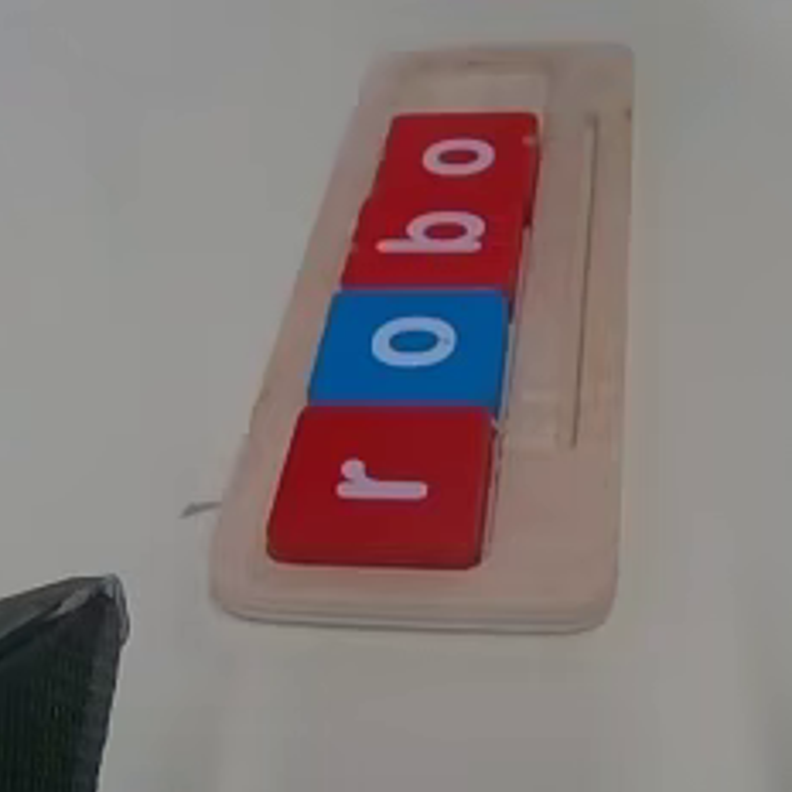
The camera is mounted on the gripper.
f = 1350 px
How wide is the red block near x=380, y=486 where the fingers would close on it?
Close to 3.2 cm.

